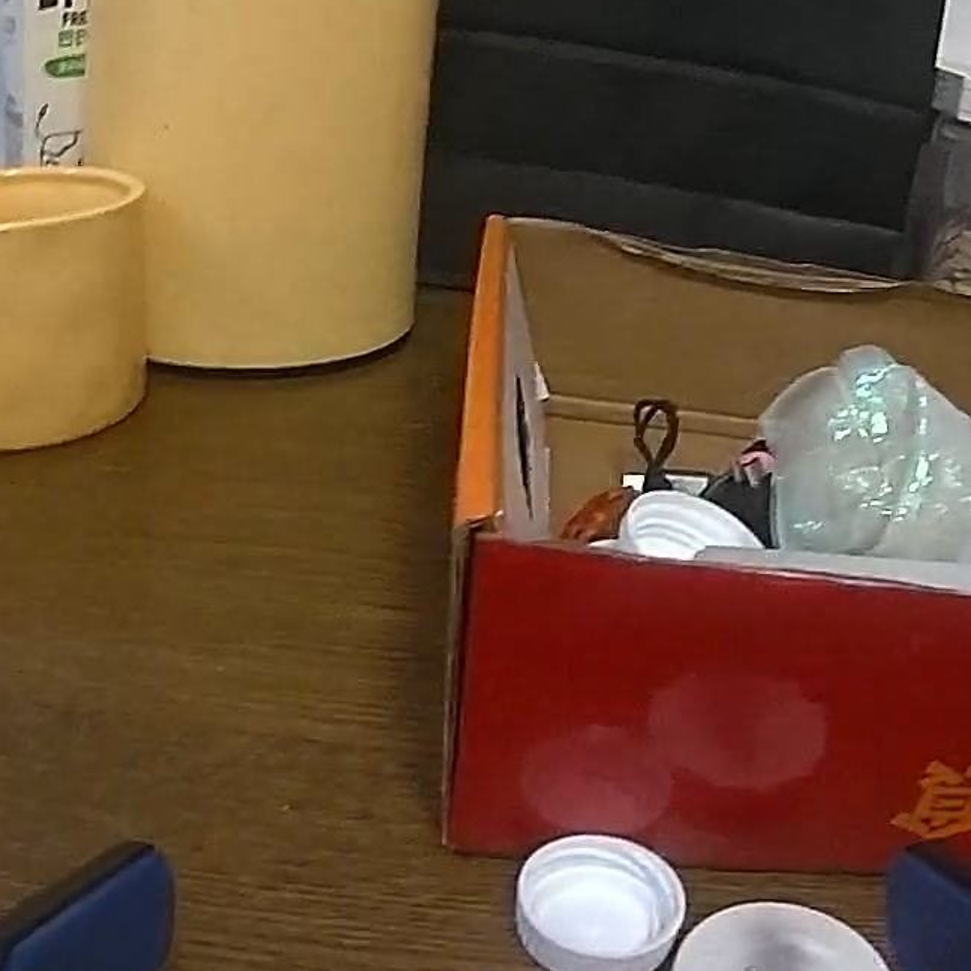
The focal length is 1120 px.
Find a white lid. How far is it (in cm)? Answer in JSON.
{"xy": [675, 523], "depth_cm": 27.0}
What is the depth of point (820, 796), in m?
0.200
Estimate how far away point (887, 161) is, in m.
0.489
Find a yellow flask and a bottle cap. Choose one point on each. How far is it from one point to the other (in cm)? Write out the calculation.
Yellow flask: at (270, 26), depth ≈ 34.7 cm
Bottle cap: at (600, 905), depth ≈ 19.0 cm
Difference in the image plane ≈ 26.8 cm
Depth difference = 34.7 - 19.0 = 15.7 cm
Straight-line distance = √(difference in the image plane² + depth difference²) = √(26.8² + 15.7²) = 31.1 cm
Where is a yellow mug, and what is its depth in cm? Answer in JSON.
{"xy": [0, 325], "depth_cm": 31.3}
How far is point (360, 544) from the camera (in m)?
0.309
